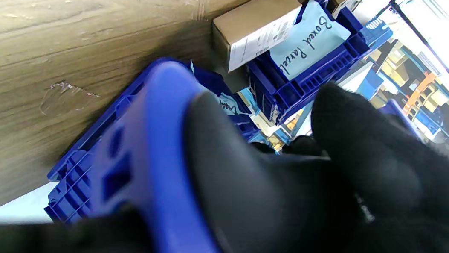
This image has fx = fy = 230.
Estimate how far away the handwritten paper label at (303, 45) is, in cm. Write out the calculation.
True span: about 12.7 cm
Endpoints: (281, 71), (328, 18)
Span in the image = sqrt((328 - 281)^2 + (71 - 18)^2) = 71 px
Depth = focal length * true span / span in the image = 230 * 12.7 / 71 = 41.1 cm
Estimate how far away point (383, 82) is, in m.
0.980
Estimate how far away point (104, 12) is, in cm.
20.5
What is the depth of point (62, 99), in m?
0.264
